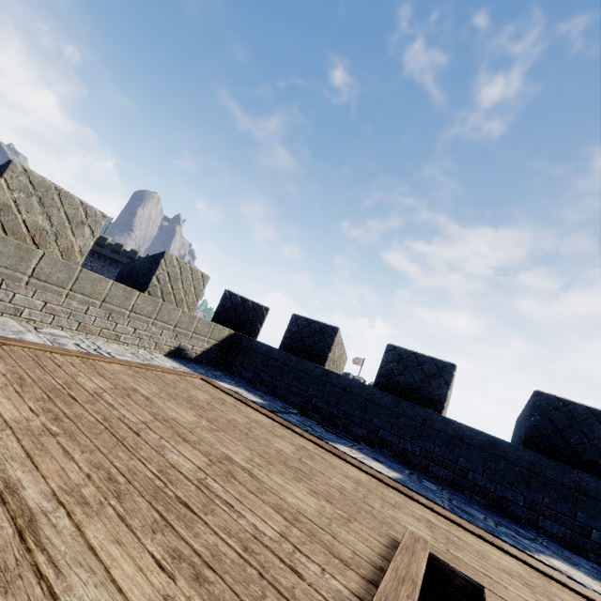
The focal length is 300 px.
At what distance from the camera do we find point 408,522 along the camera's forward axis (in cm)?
273

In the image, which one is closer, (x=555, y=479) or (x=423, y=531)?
(x=423, y=531)

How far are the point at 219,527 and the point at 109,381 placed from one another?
2.34 m

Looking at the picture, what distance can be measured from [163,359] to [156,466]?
4.29m

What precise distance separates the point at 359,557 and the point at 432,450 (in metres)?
3.91

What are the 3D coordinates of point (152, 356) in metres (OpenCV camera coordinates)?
(-2.81, 1.06, 5.70)

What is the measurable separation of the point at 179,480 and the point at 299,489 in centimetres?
104

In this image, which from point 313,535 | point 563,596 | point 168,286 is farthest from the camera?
point 168,286

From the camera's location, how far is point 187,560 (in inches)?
51.9

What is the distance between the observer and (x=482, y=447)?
16.0ft

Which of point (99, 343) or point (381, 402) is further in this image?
point (381, 402)

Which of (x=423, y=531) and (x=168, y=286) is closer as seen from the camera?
(x=423, y=531)

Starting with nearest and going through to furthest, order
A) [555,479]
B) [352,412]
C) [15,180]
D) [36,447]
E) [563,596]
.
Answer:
[36,447], [563,596], [15,180], [555,479], [352,412]

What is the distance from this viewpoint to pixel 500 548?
2980mm

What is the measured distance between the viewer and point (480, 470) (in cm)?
479

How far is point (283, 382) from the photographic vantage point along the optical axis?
22.5 ft

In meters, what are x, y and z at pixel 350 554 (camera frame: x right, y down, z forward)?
(0.31, 1.58, 1.87)

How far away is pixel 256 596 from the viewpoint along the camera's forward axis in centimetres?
128

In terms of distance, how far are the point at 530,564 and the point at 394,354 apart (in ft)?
12.0

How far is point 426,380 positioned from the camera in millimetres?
5809

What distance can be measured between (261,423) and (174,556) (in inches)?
112

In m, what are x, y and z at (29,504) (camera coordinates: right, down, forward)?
(-1.15, 0.86, 1.27)

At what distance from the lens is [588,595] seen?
104 inches
